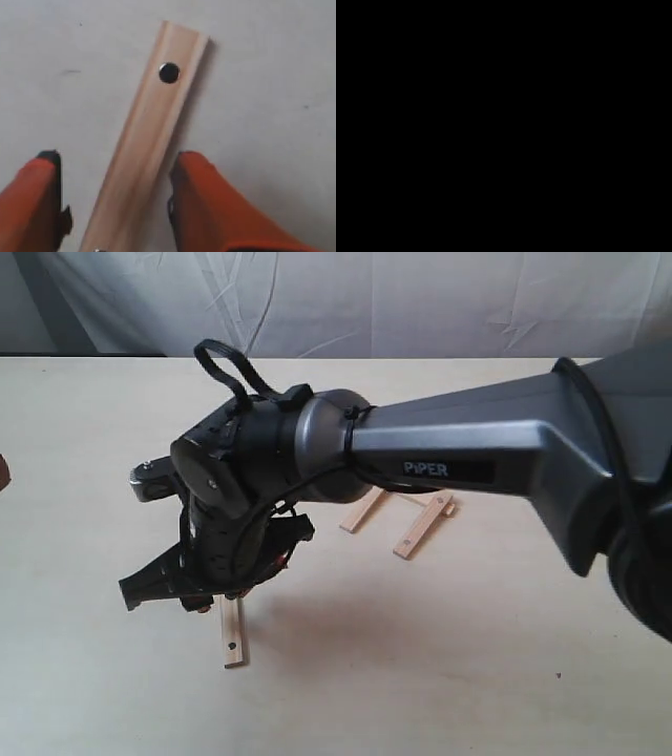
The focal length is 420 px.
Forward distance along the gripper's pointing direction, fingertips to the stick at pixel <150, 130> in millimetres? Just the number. 29
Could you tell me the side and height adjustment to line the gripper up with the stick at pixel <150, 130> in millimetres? right 11, up 1
